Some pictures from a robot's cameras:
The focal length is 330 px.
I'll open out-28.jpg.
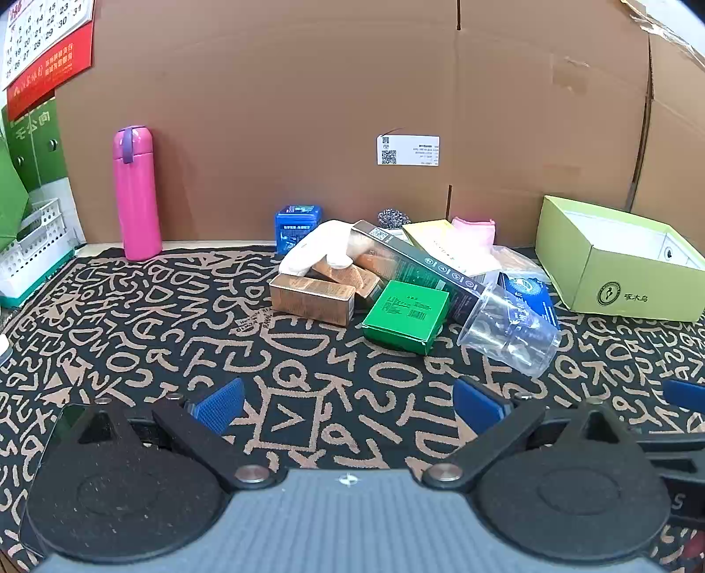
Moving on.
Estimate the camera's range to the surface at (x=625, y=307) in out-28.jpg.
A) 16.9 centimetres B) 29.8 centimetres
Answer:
B) 29.8 centimetres
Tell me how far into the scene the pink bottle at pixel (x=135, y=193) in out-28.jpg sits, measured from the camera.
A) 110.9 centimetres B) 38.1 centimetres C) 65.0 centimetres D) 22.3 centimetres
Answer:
B) 38.1 centimetres
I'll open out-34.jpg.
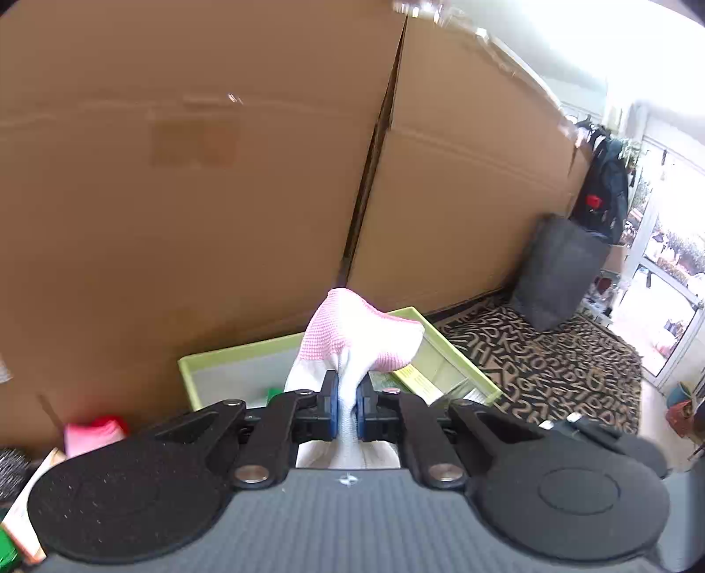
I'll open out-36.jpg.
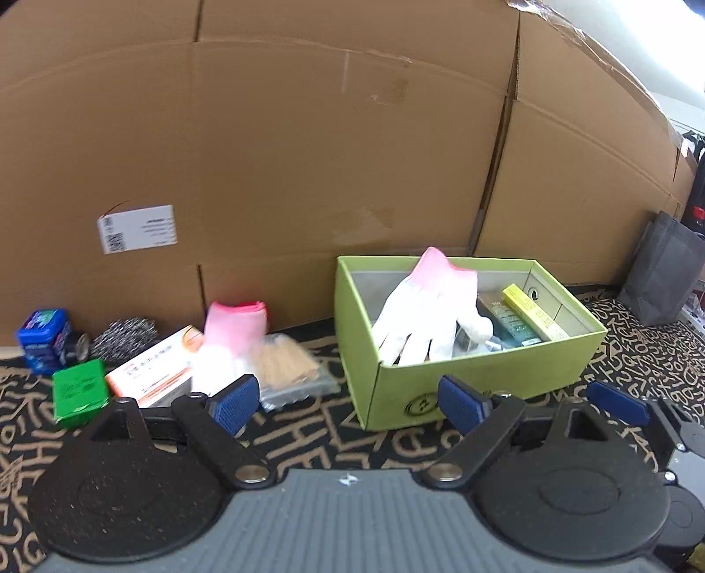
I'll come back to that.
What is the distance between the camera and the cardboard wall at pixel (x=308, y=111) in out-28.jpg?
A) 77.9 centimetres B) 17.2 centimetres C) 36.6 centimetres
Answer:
C) 36.6 centimetres
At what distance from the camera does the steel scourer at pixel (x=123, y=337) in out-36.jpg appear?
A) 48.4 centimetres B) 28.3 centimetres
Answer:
B) 28.3 centimetres
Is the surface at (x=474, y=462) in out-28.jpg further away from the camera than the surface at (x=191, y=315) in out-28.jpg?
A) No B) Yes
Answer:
A) No
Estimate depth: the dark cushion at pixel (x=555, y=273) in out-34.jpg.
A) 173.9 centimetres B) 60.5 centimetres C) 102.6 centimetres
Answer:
B) 60.5 centimetres
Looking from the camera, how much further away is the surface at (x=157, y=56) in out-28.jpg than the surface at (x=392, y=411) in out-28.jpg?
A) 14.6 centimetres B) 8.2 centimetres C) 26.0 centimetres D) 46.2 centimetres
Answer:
B) 8.2 centimetres
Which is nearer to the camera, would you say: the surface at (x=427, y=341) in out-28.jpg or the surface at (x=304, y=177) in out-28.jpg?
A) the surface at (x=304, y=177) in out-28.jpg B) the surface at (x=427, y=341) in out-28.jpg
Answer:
B) the surface at (x=427, y=341) in out-28.jpg
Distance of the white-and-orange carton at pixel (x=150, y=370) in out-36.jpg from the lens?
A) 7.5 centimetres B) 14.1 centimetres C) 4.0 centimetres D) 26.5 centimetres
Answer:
D) 26.5 centimetres
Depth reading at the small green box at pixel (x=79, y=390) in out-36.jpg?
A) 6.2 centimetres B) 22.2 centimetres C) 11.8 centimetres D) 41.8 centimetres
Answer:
B) 22.2 centimetres
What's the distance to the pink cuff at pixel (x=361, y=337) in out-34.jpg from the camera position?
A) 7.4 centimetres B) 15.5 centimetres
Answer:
B) 15.5 centimetres
